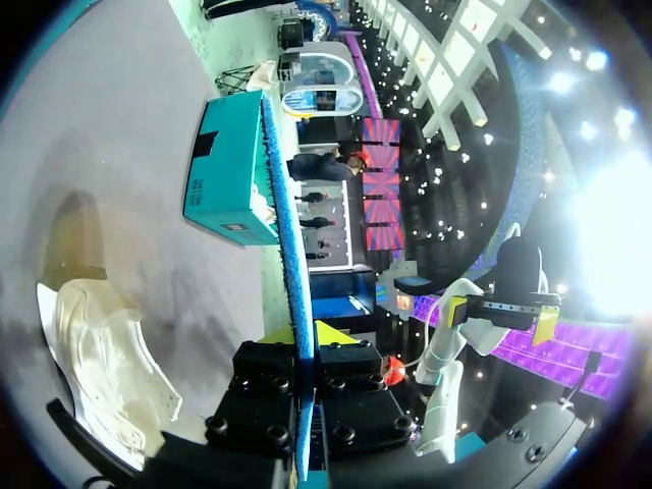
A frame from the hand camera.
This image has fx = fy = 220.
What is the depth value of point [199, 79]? 31.7 cm.
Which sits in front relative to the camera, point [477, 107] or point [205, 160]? Point [205, 160].
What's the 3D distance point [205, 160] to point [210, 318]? 33.5 cm.
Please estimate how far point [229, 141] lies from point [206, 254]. 24.6 cm.
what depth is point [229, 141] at 36.2 cm.
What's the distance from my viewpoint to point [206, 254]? 43.2 cm.
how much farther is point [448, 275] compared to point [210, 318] 414.4 cm.
